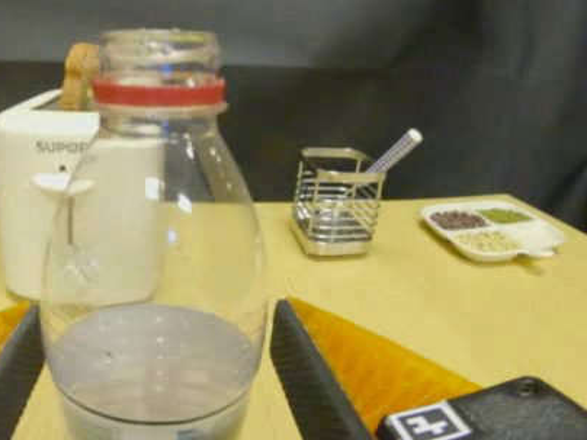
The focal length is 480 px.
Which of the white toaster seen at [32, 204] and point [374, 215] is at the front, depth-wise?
The white toaster seen at [32, 204]
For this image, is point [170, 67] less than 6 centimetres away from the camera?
No
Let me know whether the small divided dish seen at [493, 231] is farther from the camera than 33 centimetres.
Yes
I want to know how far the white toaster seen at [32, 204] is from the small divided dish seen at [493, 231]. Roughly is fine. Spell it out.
Forty-eight centimetres
